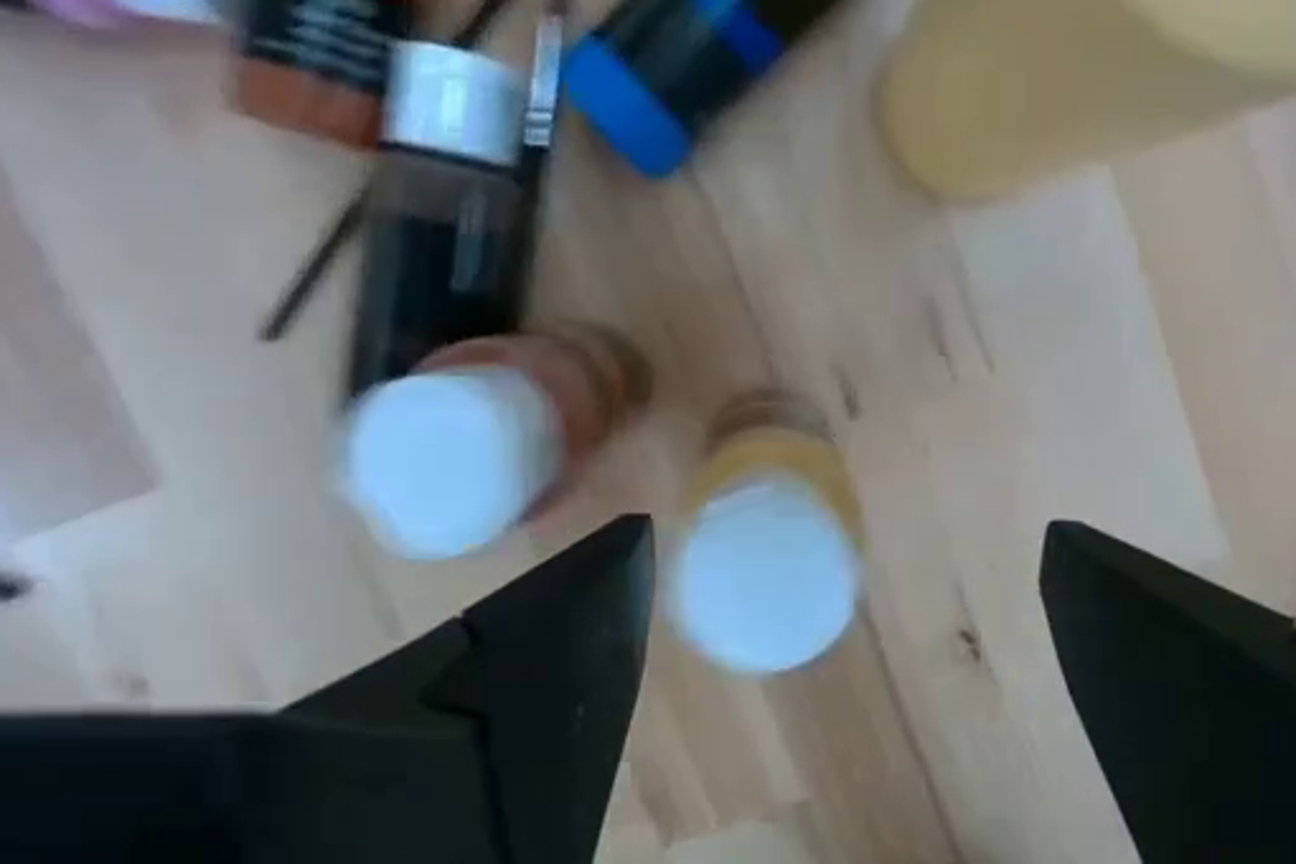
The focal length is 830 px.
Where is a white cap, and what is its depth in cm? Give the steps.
Position in the image: (453, 435)
Opposite edges: (341, 474), (564, 456)
Size in pixels = sqrt((564 - 341)^2 + (474 - 456)^2) = 224 px
Actual size ≈ 3.2 cm
Depth = focal length * actual size / size in pixels = 830 * 3.2 / 224 = 11.9 cm
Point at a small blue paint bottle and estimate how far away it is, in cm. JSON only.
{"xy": [725, 3], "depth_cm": 17.1}
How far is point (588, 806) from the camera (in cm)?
8.2
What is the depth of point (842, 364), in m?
0.21
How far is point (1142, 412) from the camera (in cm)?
21.4
